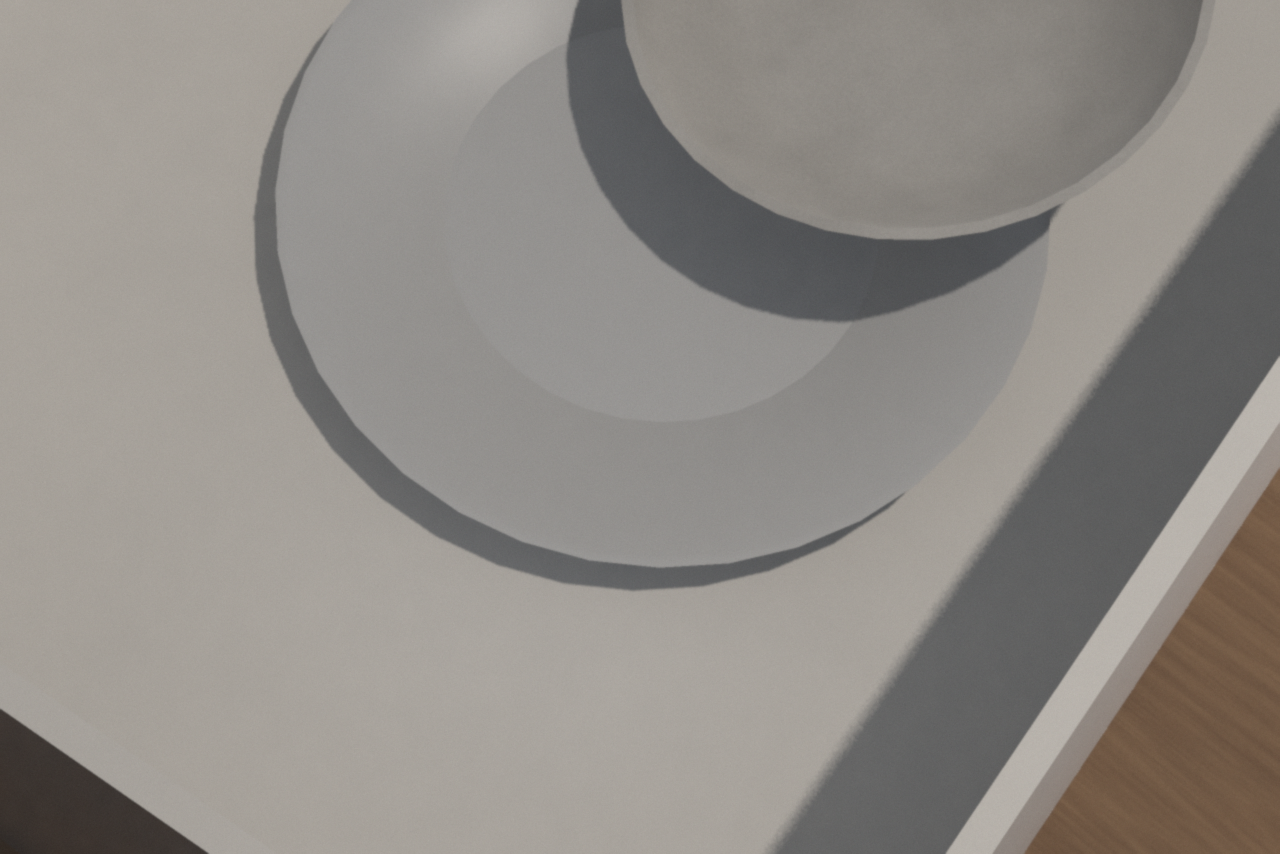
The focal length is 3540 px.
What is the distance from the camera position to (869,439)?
864mm

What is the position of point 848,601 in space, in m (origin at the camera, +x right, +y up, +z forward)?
(0.051, -0.042, 0.862)

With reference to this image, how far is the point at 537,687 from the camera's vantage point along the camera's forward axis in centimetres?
85.2

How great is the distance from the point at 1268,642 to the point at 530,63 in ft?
0.777

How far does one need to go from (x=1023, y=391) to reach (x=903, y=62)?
88 mm

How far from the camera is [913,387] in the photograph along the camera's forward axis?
2.853 ft

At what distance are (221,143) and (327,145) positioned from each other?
3.2cm

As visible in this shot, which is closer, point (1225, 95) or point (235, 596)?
point (235, 596)

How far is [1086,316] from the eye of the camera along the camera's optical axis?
0.891m

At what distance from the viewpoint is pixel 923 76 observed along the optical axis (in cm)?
88.7

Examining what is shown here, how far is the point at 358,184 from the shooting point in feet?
2.906

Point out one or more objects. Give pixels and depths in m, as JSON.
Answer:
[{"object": "plate", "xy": [612, 298], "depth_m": 0.885}]

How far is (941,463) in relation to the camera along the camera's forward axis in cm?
87.6

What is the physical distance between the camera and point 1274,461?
0.818 meters

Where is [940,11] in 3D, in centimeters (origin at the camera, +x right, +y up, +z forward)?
(7.6, 10.5, 89.4)

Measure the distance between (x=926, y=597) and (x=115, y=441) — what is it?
203 mm
